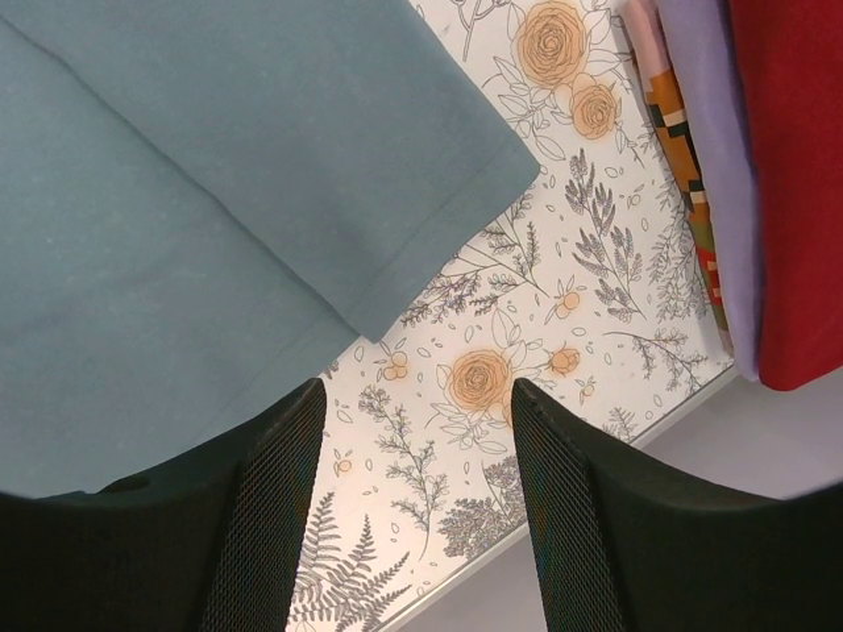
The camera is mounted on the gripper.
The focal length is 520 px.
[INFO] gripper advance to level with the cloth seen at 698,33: 16 centimeters
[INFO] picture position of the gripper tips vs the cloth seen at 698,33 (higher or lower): lower
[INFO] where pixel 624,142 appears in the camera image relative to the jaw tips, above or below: above
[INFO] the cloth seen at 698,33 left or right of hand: right
